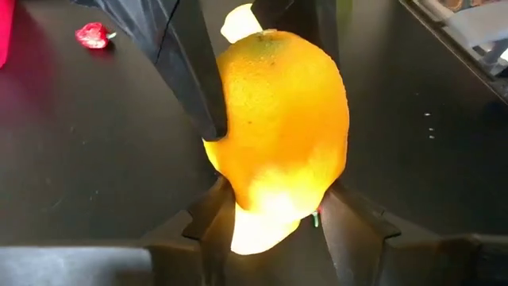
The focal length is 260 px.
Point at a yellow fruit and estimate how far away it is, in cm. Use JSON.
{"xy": [278, 156], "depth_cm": 8.7}
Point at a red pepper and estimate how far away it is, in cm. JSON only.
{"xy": [92, 38], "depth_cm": 33.1}
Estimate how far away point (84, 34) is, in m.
0.329
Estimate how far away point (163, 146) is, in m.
0.278
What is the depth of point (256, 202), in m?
0.095
